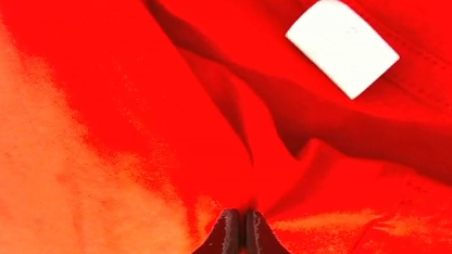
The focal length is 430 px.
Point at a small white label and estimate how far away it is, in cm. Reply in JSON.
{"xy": [337, 40], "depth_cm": 10.9}
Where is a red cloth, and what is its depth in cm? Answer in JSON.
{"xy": [103, 87], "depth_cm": 14.6}
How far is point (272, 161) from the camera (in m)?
0.147
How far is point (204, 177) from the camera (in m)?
0.160
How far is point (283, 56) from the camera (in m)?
0.127
